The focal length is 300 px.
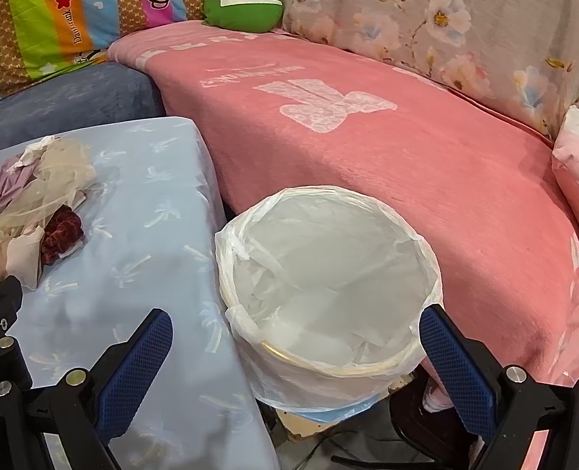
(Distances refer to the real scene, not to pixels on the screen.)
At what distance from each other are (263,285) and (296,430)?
0.770 feet

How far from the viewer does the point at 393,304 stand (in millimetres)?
397

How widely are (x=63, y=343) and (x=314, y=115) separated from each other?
49.0 cm

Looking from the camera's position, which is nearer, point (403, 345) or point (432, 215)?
point (403, 345)

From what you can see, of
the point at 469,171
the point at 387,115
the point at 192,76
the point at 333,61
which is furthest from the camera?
the point at 333,61

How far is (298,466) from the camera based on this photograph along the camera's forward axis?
72.5 centimetres

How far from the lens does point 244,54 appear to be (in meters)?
0.771

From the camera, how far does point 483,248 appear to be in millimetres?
329

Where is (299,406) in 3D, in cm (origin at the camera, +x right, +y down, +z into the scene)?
(0.9, 17.7, 28.0)

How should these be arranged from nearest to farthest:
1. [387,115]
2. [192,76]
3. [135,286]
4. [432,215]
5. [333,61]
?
[135,286] < [432,215] < [387,115] < [192,76] < [333,61]

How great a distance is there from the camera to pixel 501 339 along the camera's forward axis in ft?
1.014

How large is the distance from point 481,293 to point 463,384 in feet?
1.007

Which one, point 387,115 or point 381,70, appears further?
point 381,70

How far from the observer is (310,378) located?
240 mm

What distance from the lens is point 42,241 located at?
0.249m

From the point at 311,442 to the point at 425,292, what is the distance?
0.742 m

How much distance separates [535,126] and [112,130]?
1076 millimetres

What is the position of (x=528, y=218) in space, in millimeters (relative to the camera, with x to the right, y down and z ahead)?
(384, -25, 382)

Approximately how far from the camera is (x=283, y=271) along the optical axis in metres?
0.471

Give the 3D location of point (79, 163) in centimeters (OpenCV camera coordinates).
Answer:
(-26.2, -8.7, 30.7)

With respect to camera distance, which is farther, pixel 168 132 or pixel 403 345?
pixel 168 132

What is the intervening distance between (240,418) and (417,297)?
243 mm

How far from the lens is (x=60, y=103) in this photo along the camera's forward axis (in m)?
0.608
